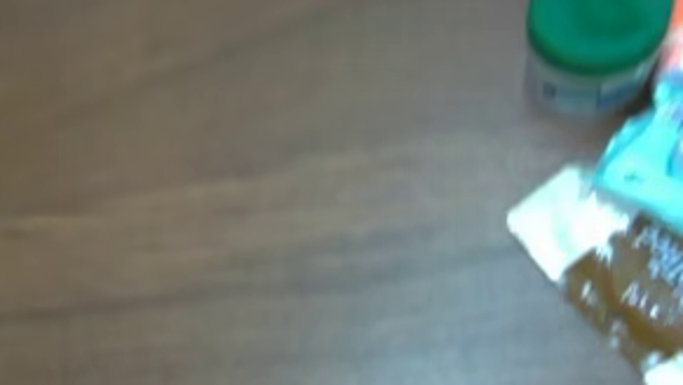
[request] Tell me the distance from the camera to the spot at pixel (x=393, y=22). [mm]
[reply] 540
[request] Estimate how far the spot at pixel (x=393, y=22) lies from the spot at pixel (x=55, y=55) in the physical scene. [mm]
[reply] 267
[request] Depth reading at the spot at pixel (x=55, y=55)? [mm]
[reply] 594
